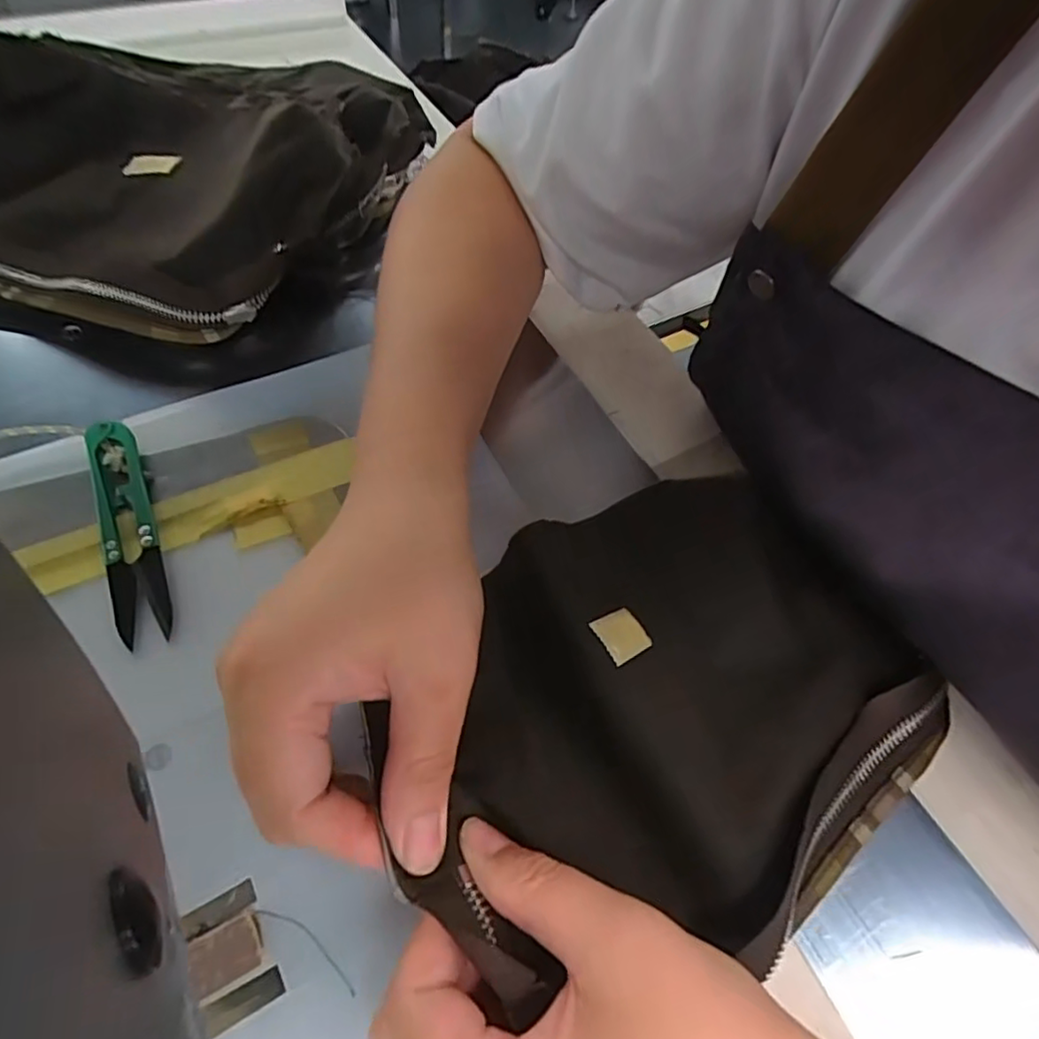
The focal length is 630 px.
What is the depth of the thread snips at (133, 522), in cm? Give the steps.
Edge pixels: (91, 425), (133, 651)
Real size ≈ 9.5 cm
Apparent size = √((133 − 91)² + (651 − 425)²) = 230 px
Depth = focal length × real size ÷ apparent size = 630 × 9.5 ÷ 230 = 26.0 cm
